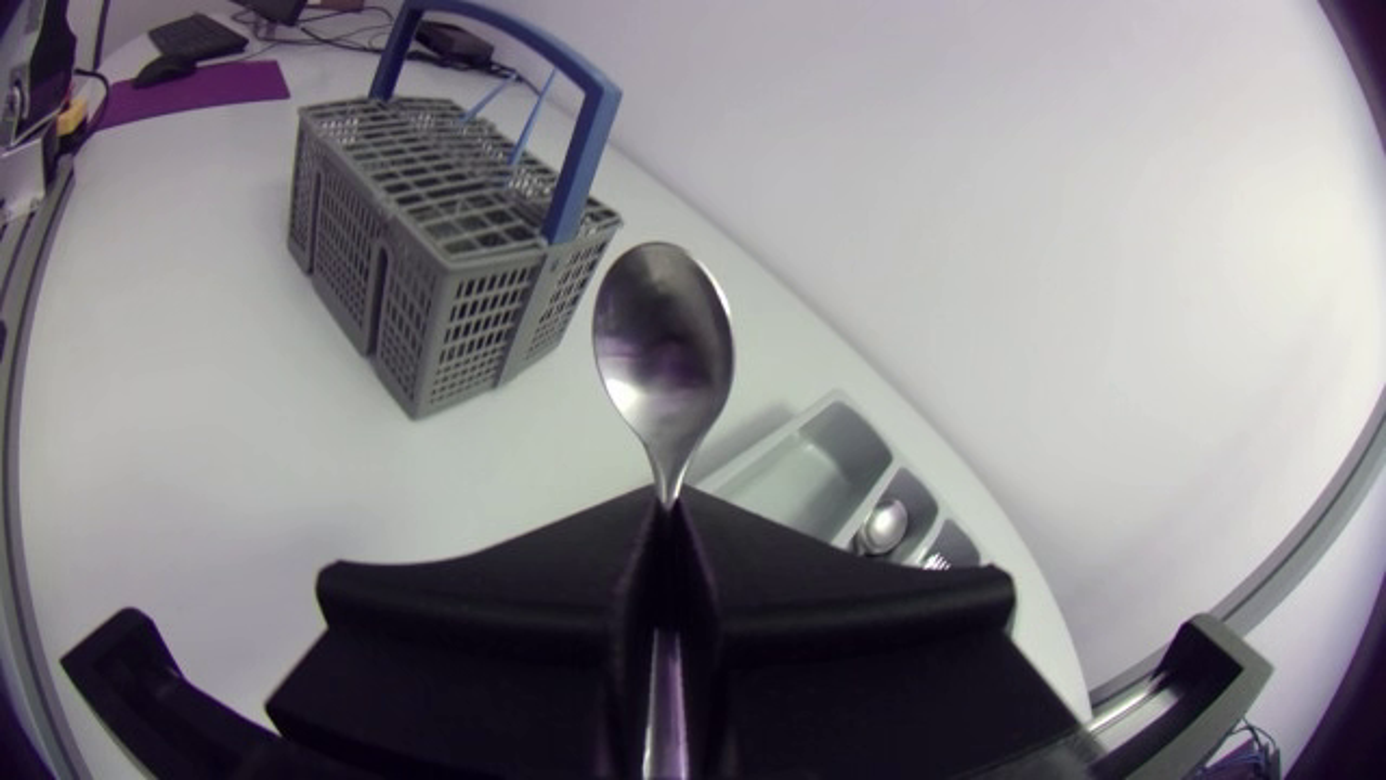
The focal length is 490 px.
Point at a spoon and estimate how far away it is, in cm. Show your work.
Location: (661, 328)
Opposite edges: (611, 397), (731, 340)
Span in pixels = sqrt((731 - 611)^2 + (397 - 340)^2) = 133 px
True span ≈ 2.7 cm
Depth = focal length * true span / span in pixels = 490 * 2.7 / 133 = 9.9 cm
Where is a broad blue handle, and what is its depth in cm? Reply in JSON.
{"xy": [598, 87], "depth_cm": 20.8}
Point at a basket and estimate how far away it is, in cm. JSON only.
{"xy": [449, 239], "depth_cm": 21.3}
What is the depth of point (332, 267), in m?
0.265
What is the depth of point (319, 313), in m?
0.281
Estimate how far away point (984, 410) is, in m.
0.609
